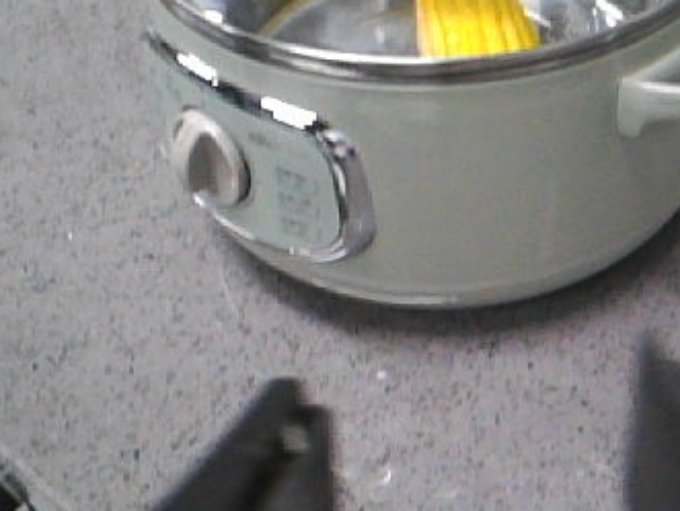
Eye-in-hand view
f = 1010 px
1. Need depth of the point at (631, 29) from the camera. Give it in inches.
12.7 in.
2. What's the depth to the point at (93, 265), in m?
0.471 m.
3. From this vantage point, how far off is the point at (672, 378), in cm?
10.4 cm.
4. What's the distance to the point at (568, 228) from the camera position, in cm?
37.2 cm.
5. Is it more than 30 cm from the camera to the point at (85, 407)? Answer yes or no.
Yes.
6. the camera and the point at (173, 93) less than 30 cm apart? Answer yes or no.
No.
